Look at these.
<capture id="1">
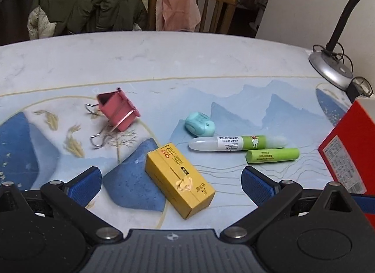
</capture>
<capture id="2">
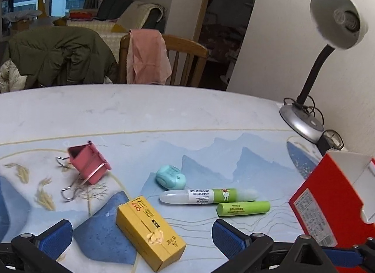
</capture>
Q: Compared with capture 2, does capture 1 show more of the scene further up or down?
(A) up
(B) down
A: (B) down
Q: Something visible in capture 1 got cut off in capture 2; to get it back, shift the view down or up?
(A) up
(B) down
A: (B) down
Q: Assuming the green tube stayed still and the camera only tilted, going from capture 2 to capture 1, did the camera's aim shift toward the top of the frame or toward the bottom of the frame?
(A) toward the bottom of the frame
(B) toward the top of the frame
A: (A) toward the bottom of the frame
